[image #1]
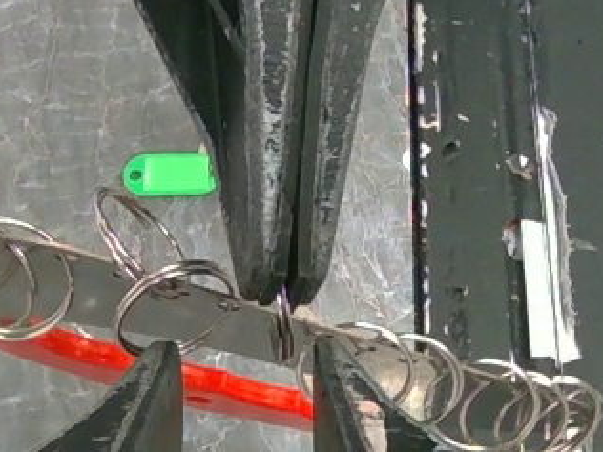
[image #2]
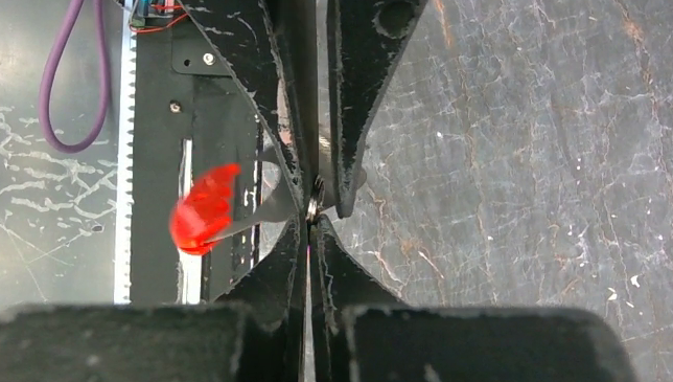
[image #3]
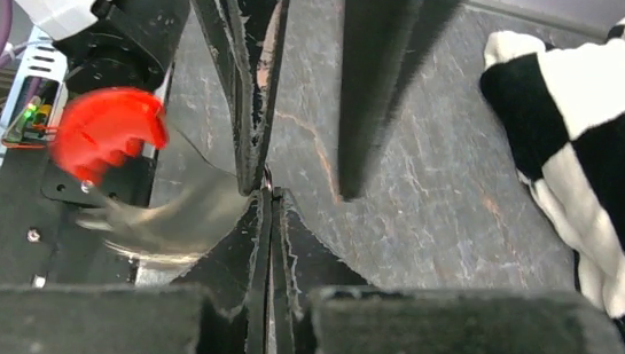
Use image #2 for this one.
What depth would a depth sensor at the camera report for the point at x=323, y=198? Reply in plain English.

Along the camera's viewing axis, the point at x=323, y=198 is 0.152m out.

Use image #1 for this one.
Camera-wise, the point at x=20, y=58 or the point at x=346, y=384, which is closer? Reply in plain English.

Between the point at x=20, y=58 and the point at x=346, y=384, the one more in the foreground is the point at x=346, y=384.

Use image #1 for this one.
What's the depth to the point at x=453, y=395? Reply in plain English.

From the lens, the point at x=453, y=395 is about 0.167m away.

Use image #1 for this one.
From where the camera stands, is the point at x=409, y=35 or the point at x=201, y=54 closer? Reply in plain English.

Of the point at x=409, y=35 and the point at x=201, y=54, the camera is closer to the point at x=201, y=54.

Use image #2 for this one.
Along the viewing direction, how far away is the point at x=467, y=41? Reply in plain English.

The estimated depth of the point at x=467, y=41 from the camera is 0.410m.

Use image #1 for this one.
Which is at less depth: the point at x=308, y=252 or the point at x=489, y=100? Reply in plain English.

Of the point at x=308, y=252 and the point at x=489, y=100, the shallower in depth is the point at x=308, y=252.

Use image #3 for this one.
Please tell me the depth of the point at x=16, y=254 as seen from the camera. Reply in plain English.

Along the camera's viewing axis, the point at x=16, y=254 is 0.353m out.

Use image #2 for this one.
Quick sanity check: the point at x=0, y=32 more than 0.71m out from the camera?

no

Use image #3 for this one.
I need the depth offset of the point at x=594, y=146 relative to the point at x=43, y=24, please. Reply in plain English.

Along the optical axis, the point at x=594, y=146 is offset behind the point at x=43, y=24 by 0.160m.

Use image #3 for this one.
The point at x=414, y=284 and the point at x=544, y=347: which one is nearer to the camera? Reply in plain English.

Between the point at x=414, y=284 and the point at x=544, y=347, the lens is nearest to the point at x=544, y=347.

